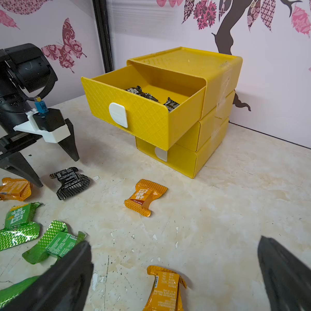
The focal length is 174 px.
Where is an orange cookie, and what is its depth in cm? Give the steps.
Position in the image: (13, 188)
Edges: (13, 200), (14, 178)
Size in pixels = √((14 − 13)² + (200 − 178)²) = 22 px
True size ≈ 4.7 cm
Distance = focal length × true size / size in pixels = 174 × 4.7 / 22 = 37.2 cm
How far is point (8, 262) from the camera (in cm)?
27.6
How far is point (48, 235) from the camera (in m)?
0.302
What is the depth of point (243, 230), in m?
0.334
